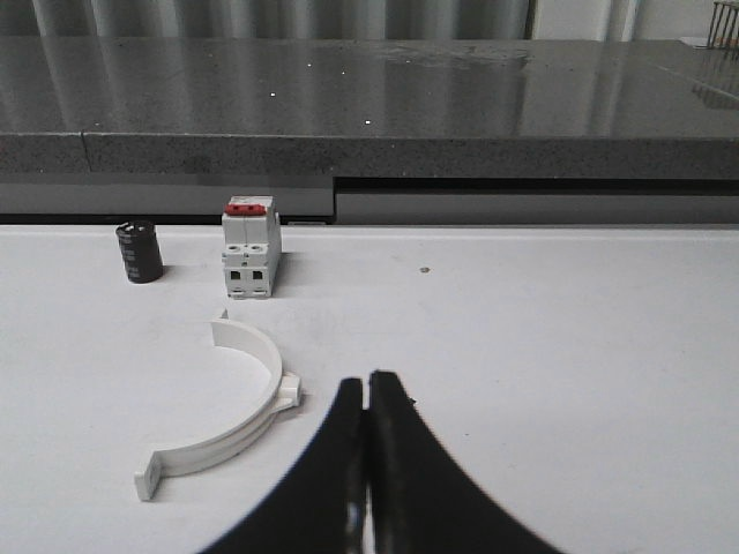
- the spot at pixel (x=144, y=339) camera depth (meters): 0.421
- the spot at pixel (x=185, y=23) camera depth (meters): 1.019
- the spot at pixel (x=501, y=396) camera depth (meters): 0.367
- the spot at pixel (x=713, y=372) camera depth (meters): 0.389
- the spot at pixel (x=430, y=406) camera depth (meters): 0.359
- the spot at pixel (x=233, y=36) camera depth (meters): 1.033
